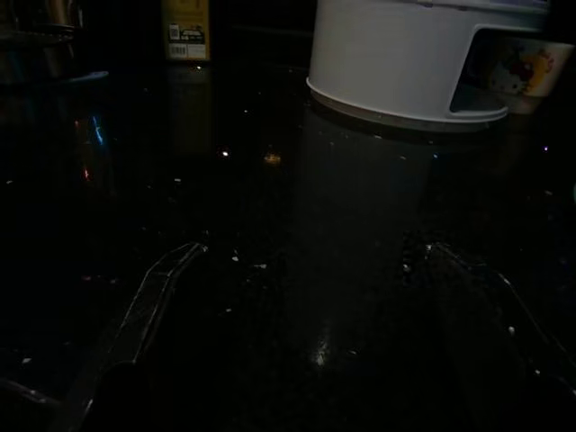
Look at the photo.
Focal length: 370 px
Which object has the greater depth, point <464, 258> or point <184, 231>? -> point <184, 231>
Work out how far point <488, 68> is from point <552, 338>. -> 49.5 cm
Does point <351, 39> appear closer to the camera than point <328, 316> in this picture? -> no
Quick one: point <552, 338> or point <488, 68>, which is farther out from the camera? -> point <488, 68>
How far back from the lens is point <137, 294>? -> 7.8 cm
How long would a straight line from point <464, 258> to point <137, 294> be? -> 7.9 cm
